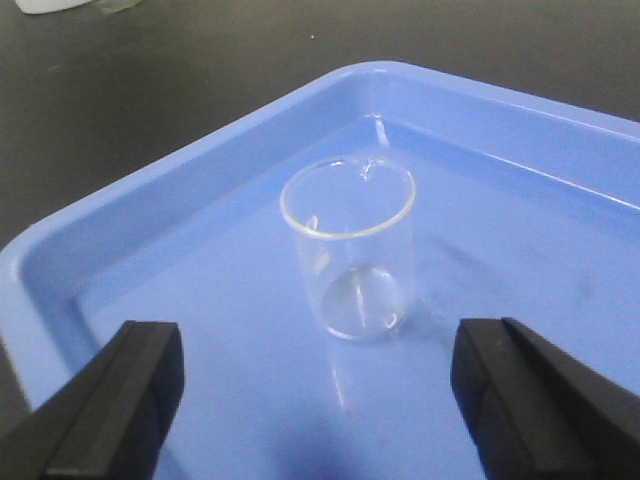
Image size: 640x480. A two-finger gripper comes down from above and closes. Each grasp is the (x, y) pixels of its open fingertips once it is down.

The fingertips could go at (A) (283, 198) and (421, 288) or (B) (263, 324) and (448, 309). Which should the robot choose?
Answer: A

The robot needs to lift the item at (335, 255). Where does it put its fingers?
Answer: [[266, 247], [443, 231]]

